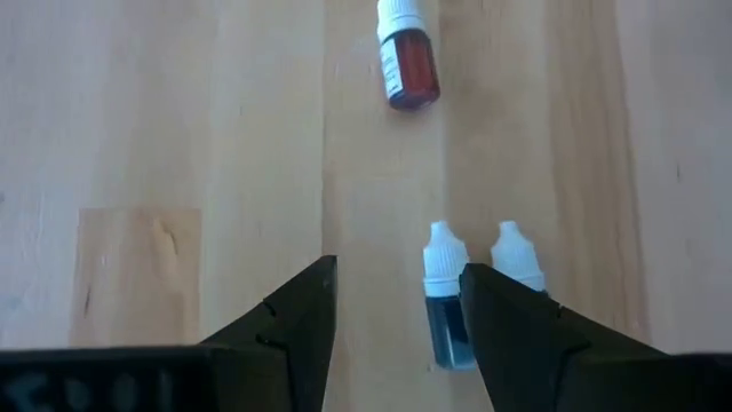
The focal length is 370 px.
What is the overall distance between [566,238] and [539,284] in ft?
0.114

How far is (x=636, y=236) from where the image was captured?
0.516 feet

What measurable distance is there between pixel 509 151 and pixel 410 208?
1.94 inches

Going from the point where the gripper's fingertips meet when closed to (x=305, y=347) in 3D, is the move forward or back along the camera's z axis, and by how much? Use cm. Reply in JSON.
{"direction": "back", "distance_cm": 4.3}

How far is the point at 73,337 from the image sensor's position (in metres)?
0.132

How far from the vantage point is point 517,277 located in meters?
0.132

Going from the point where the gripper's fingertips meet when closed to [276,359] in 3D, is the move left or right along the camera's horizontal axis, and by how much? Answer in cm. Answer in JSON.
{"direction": "left", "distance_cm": 2.3}

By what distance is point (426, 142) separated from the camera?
0.499ft

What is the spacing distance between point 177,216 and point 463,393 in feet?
0.425

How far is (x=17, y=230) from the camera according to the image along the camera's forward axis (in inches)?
5.26

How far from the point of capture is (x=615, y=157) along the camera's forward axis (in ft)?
0.525

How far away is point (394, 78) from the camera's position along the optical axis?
0.445ft

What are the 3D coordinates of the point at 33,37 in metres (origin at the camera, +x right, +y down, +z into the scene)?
(-0.129, -0.067, 0.141)

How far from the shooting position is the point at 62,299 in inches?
5.23

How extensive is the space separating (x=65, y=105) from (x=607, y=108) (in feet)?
0.729

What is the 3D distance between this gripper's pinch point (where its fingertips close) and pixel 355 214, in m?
0.044

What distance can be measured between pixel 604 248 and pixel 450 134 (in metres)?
0.082

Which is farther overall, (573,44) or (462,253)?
(573,44)

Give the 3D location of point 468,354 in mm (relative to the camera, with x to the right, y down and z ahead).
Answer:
(34, 49, 127)

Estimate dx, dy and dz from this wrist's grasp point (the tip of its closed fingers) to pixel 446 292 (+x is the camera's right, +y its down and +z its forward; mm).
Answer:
(17, 9, 20)

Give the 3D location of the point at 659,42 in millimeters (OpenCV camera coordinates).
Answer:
(133, -77, 167)

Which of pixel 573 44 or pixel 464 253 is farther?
pixel 573 44

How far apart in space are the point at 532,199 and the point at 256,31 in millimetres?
133

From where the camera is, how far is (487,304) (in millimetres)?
88
